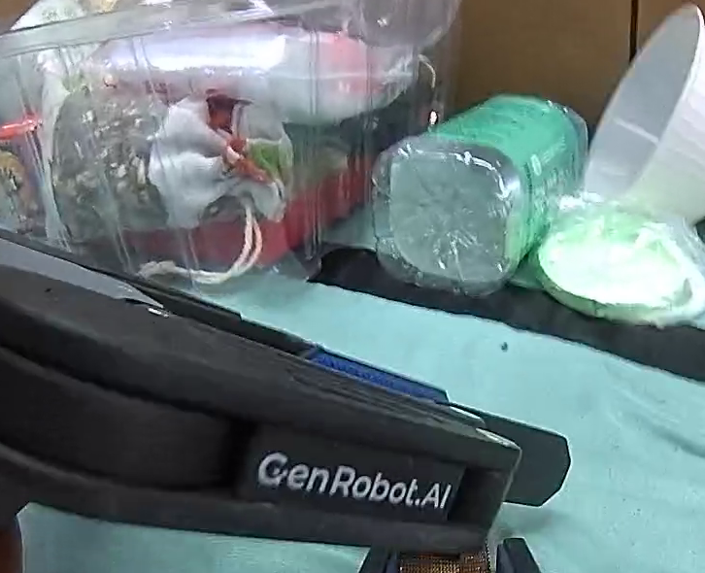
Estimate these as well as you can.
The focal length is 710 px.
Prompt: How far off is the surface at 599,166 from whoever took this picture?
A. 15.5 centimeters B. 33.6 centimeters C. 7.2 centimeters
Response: B

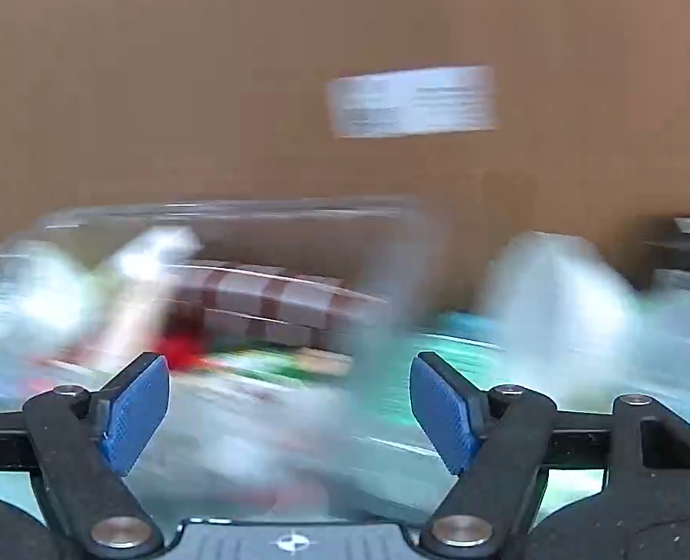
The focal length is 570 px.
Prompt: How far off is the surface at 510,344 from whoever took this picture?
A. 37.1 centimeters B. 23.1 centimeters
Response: A

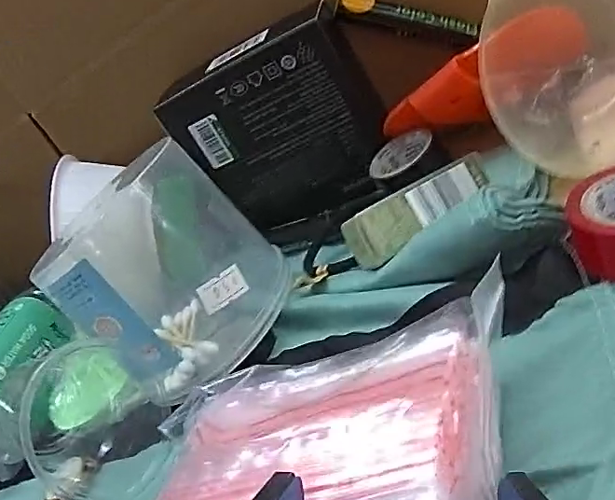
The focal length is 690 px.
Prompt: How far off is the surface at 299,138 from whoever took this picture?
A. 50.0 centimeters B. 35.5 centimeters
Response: B

